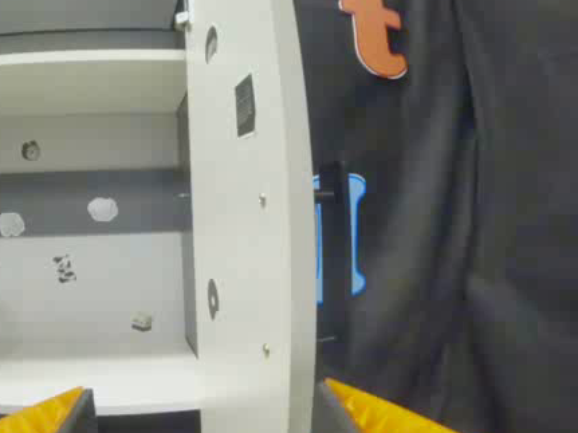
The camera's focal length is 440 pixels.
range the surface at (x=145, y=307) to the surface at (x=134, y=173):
25 centimetres
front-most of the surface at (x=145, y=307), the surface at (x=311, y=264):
the surface at (x=311, y=264)
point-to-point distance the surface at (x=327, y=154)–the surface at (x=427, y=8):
65 centimetres
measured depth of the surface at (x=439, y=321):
107 centimetres
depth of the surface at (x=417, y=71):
105 centimetres
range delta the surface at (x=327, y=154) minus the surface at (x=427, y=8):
-15 centimetres
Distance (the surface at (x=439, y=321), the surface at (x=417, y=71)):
74 centimetres
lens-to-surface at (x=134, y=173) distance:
65 centimetres
